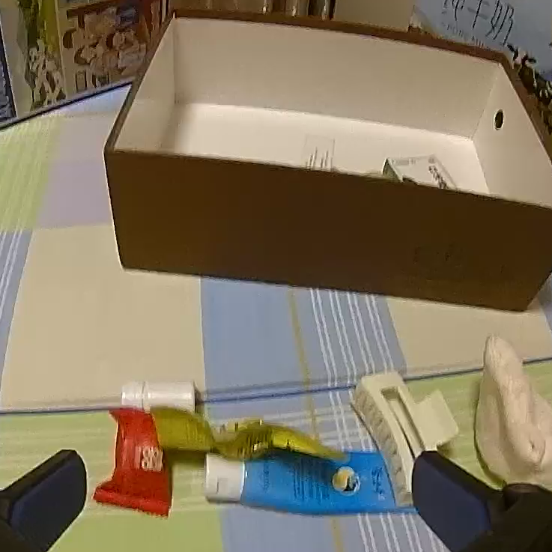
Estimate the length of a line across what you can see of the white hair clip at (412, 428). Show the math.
Actual size ≈ 5.3 cm
Edges: (376, 445), (450, 411)
Size in the image = √((450 − 376)² + (445 − 411)²) = 81 px
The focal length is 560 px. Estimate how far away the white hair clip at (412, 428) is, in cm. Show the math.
Depth = focal length × actual size / size in the image = 560 × 5.3 / 81 = 36.6 cm
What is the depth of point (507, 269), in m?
0.399
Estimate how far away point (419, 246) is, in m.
0.388
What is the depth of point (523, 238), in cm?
36.9
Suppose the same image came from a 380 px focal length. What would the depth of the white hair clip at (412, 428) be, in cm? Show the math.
Depth = focal length × actual size / size in the image = 380 × 5.3 / 81 = 24.9 cm
